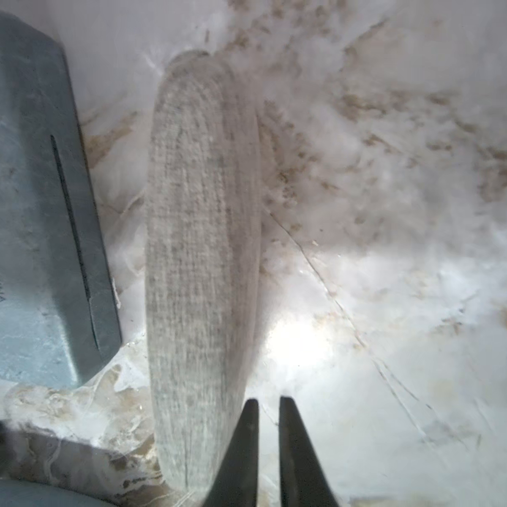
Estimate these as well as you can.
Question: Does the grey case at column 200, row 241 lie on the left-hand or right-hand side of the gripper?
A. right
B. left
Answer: B

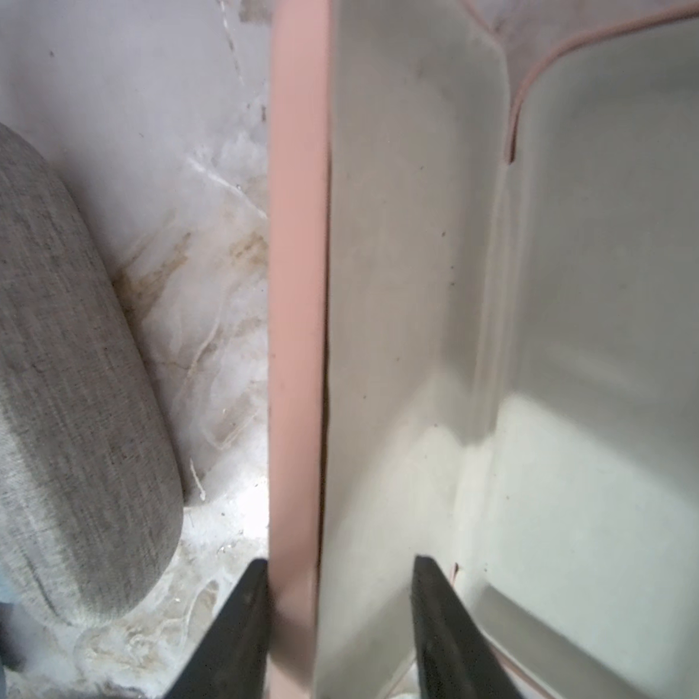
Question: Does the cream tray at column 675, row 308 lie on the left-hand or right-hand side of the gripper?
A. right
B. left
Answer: A

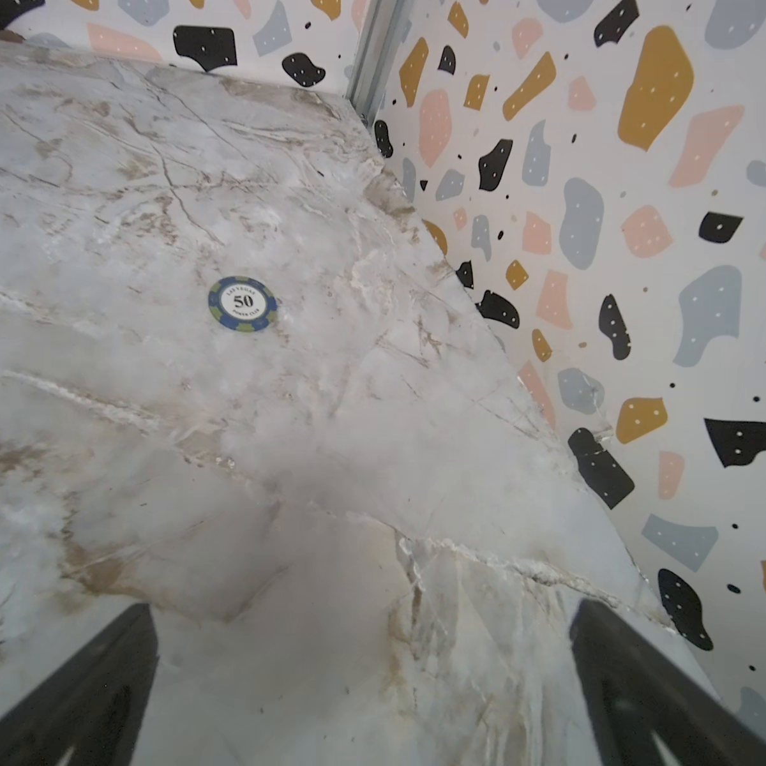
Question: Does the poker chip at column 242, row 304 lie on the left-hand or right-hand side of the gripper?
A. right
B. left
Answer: B

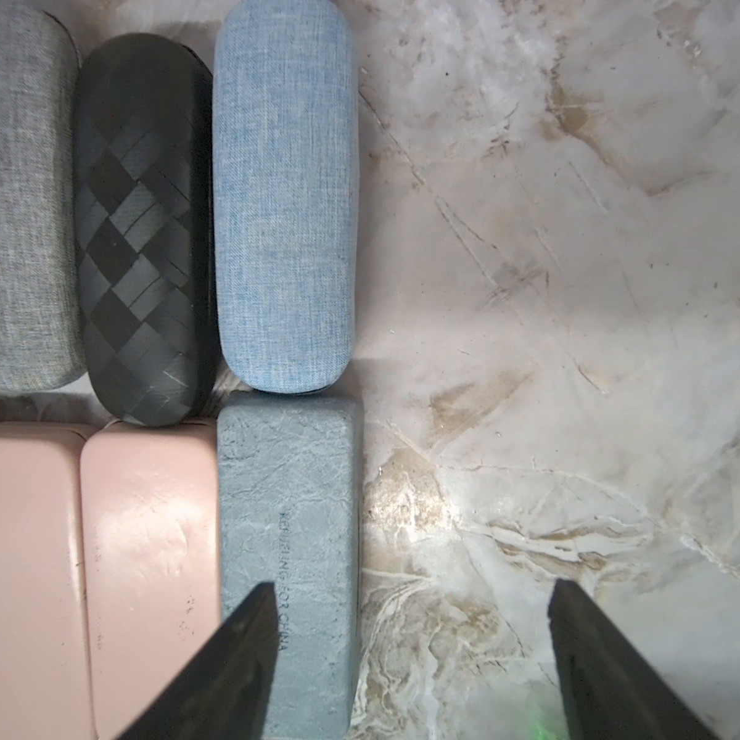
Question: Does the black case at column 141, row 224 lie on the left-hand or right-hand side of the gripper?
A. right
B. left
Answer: B

